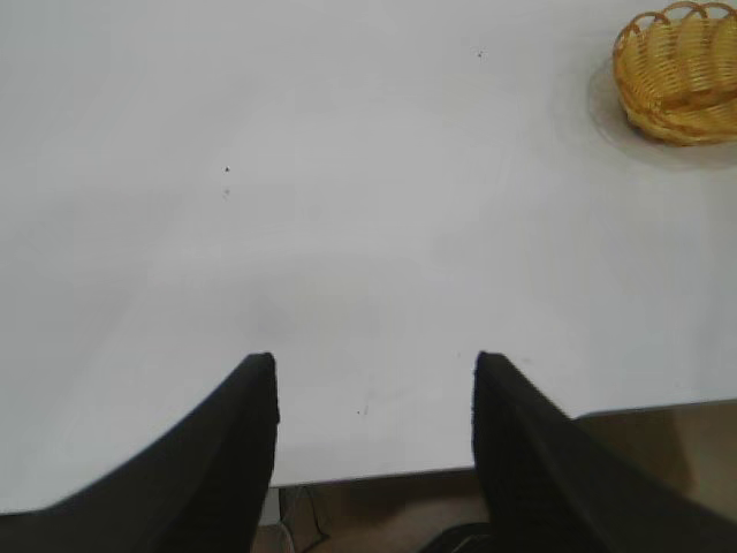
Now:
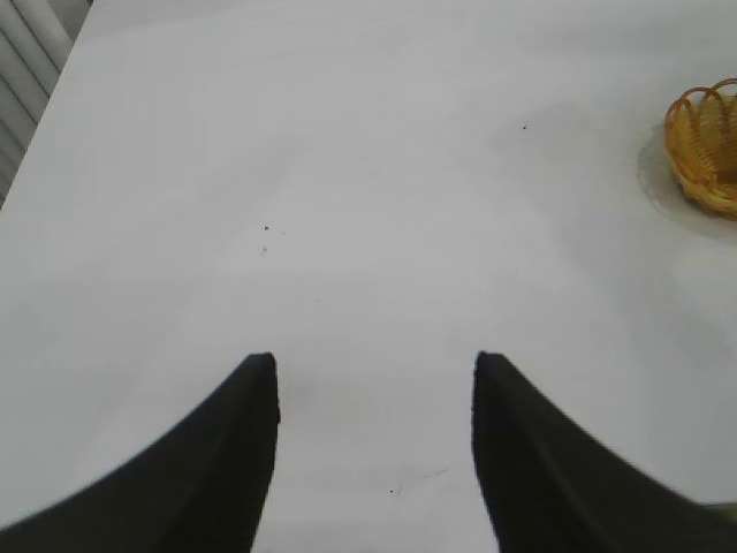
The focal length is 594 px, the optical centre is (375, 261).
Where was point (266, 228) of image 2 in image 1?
[226, 170]
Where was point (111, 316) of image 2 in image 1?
[80, 263]
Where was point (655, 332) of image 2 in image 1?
[597, 257]
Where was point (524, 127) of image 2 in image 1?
[478, 54]
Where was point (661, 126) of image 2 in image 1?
[609, 53]
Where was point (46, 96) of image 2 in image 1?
out of view
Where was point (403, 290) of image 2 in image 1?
[364, 227]
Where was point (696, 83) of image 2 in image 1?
[646, 3]
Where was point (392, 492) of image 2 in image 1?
[359, 413]
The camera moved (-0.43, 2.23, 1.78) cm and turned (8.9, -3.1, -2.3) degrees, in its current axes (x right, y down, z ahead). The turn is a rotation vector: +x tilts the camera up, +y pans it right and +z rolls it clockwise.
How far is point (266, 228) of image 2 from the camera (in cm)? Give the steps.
Match in image 1: (226, 170)
Lens distortion: small
Corrected for the turn = (226, 170) rotated by (-8.9, 3.1, 2.3) degrees = (263, 258)
Disparity in y = 258 − 228 = 30 px
Pixels from centre = 258 − 261 = -3 px
Depth = (focal length × move down − pixels from centre × move ahead) ÷ disparity = (594 × 2.23 − (-3) × 1.78) ÷ 30 = (1324.62 − (-5.34)) ÷ 30 = 1329.96 ÷ 30 = 44.3 cm
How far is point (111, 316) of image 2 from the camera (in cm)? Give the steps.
Match in image 1: (80, 263)
Lens distortion: small
Corrected for the turn = (80, 263) rotated by (-8.9, 3.1, 2.3) degrees = (114, 344)
Disparity in y = 344 − 316 = 28 px
Pixels from centre = 344 − 261 = 83 px
Depth = (focal length × move down − pixels from centre × move ahead) ÷ disparity = (594 × 2.23 − 83 × 1.78) ÷ 28 = (1324.62 − 147.74) ÷ 28 = 1176.88 ÷ 28 = 42.0 cm
